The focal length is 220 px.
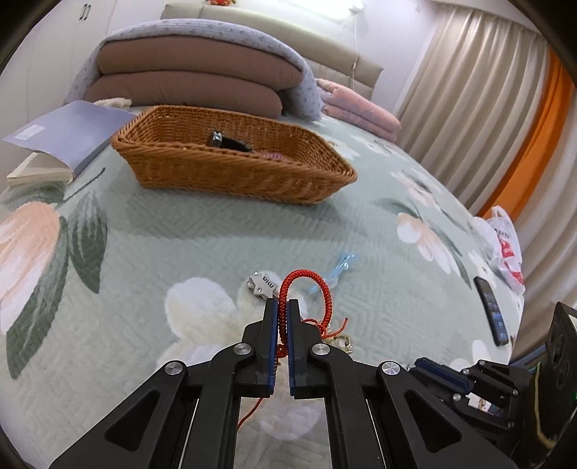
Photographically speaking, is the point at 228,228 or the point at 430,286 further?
the point at 430,286

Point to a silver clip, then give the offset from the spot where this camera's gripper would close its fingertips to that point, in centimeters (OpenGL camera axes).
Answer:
[263, 283], offset (-1.6, 0.6, -4.4)

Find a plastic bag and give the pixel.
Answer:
(505, 245)

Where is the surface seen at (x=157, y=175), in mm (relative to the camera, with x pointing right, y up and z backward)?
(-131, 74, -195)

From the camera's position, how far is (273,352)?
0.08 meters

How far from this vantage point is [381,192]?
43.3 centimetres

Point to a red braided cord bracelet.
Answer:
[318, 285]

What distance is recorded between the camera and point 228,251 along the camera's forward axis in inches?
7.53

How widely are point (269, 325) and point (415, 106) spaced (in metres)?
2.43

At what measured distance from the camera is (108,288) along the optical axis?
12.6 centimetres

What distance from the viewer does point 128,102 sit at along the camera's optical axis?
0.36m

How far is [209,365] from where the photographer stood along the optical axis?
0.235 feet

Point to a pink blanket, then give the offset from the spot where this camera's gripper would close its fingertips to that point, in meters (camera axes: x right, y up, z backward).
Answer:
(356, 112), offset (0.447, 0.866, -1.014)

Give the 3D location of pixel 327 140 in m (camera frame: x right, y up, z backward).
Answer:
(0.130, 0.318, -0.608)

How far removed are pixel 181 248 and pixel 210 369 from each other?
0.439 feet

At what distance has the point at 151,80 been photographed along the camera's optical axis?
381 mm

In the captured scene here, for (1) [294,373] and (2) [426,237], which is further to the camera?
(2) [426,237]

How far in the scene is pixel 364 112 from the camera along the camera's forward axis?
3.732ft

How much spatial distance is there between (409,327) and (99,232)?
31.9 cm

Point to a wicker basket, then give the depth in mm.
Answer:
(231, 173), 214 mm

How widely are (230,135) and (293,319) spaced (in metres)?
0.32

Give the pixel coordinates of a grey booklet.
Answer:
(67, 132)

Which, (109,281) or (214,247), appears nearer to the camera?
(109,281)
